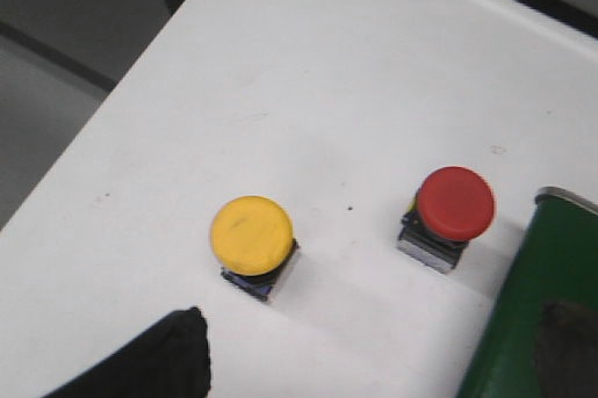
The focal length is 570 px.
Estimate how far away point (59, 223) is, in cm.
32.9
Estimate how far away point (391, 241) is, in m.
0.345
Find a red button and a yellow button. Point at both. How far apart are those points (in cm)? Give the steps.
Red button: pixel (455, 202), depth ~ 27.7 cm
Yellow button: pixel (251, 229), depth ~ 26.3 cm
Difference in the image plane ~ 9.7 cm
Depth difference = 27.7 - 26.3 = 1.4 cm
Straight-line distance = sqrt(difference in the image plane**2 + depth difference**2) = sqrt(9.7**2 + 1.4**2) = 9.8 cm
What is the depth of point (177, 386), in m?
0.096
